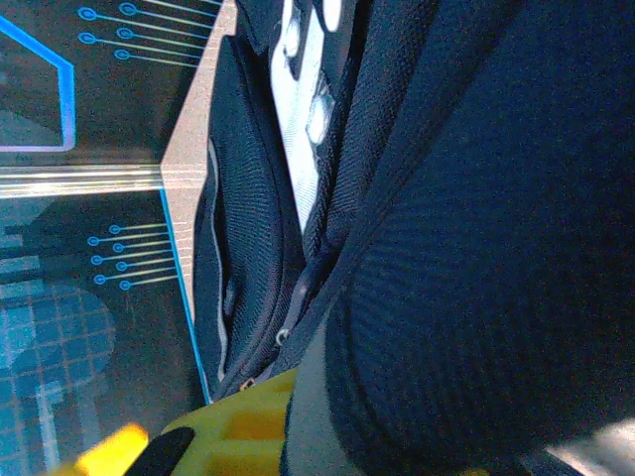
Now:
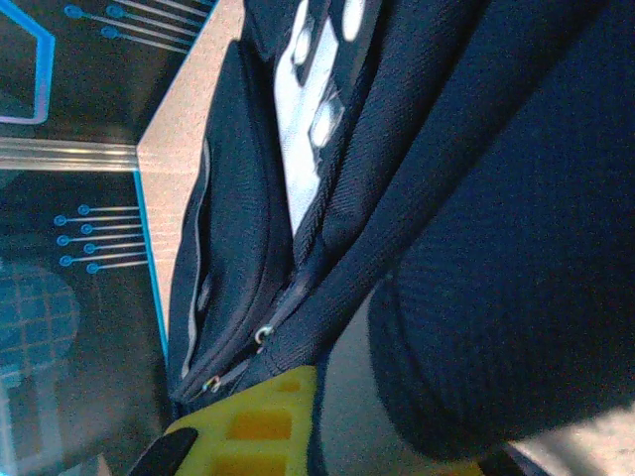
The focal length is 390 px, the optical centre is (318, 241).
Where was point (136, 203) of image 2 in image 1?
[163, 220]
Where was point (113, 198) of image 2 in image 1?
[141, 217]
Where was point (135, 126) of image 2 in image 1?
[156, 145]
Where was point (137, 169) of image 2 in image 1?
[162, 186]
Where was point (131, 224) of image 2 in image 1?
[159, 240]
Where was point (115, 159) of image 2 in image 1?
[141, 178]
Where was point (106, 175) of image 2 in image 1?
[133, 194]
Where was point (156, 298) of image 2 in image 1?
[187, 311]
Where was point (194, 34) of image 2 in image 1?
[202, 46]
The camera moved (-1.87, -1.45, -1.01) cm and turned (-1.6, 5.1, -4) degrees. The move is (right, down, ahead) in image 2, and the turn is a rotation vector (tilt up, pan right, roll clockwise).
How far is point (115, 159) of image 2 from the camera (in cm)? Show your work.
In image 1: (141, 178)
Lens distortion: small
Corrected for the turn = (141, 178) rotated by (1.6, -5.1, 4) degrees = (102, 149)
Shift in x = 102 - 115 = -13 px
Pixels from centre = 102 - 318 = -216 px
Depth = (focal length * move right - pixels from centre * move ahead) / shift = (390 * (-1.87) - (-216) * (-1.01)) / (-13) = (-729.3 - 218.16) / (-13) = -947.46 / (-13) = 72.9 cm
